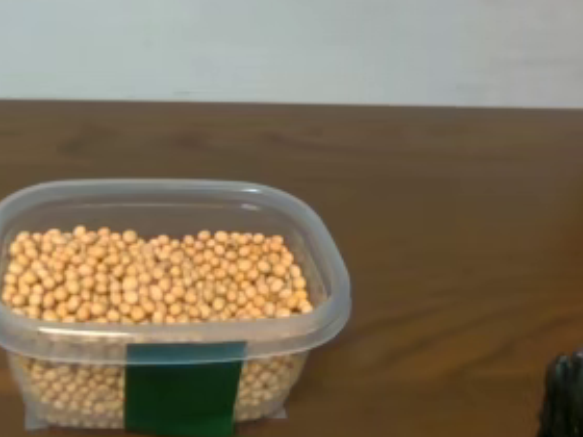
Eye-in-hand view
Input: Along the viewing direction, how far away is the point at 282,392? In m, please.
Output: 0.298 metres
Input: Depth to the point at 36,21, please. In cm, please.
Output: 54.0 centimetres
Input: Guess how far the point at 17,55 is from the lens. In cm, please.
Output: 55.0 centimetres
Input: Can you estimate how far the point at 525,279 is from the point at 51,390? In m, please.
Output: 0.313 metres
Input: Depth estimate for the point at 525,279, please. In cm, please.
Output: 45.9 centimetres
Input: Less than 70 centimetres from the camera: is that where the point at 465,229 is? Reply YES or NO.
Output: YES
